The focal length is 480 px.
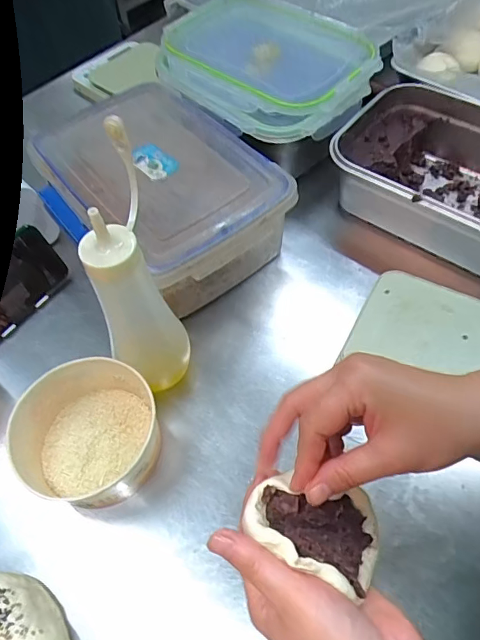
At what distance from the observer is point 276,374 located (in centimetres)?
52.8

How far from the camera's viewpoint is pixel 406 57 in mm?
776

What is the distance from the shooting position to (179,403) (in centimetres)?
50.8

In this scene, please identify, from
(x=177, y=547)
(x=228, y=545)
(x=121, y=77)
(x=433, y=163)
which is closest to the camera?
(x=228, y=545)

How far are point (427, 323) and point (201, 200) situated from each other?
28.0 cm

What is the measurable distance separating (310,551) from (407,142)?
21.48 inches

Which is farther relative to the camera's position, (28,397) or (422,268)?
(422,268)

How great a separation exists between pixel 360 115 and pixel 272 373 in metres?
0.373

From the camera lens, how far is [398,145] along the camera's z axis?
633 mm

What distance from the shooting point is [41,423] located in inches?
19.10

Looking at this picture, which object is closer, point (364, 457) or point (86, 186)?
point (364, 457)

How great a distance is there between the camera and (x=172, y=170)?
0.570m

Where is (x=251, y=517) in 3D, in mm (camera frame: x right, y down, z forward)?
(7, 119, 291)

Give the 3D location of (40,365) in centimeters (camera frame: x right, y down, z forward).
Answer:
(-23.1, 5.2, 55.6)

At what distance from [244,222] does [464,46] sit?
564mm

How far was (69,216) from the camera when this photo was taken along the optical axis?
1.887 ft

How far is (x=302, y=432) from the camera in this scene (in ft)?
0.929

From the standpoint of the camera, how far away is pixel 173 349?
1.656 ft

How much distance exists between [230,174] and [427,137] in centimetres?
30.6

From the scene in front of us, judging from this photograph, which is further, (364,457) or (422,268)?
(422,268)

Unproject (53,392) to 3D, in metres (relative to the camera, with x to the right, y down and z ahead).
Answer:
(-0.185, 0.072, 0.476)

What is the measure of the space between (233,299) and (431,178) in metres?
0.330

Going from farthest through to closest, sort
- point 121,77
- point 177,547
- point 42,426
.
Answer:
point 121,77 > point 42,426 > point 177,547
